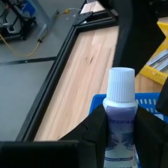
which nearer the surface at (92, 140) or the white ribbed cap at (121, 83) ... The surface at (92, 140).
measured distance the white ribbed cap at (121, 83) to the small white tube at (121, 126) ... 24 millimetres.
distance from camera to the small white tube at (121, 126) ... 85 millimetres.
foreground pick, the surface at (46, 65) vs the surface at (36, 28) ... The surface at (46, 65).
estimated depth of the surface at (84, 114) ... 339 millimetres.
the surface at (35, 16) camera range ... 3049 millimetres.
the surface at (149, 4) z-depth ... 115 millimetres.
